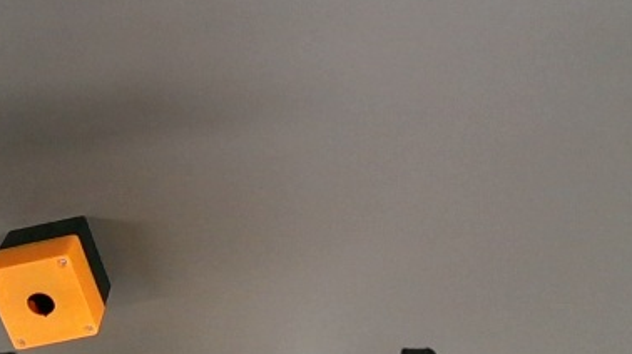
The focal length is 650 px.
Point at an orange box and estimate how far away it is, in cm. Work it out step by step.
Pixel: (45, 279)
Opposite edges: (35, 225), (59, 342)
Size in pixels = √((59 - 35)² + (342 - 225)²) = 119 px
Real size ≈ 9.8 cm
Distance from the camera = focal length × real size / size in pixels = 650 × 9.8 / 119 = 53.5 cm
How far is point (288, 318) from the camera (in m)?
0.598
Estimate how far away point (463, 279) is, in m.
0.587
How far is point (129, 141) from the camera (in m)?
0.531
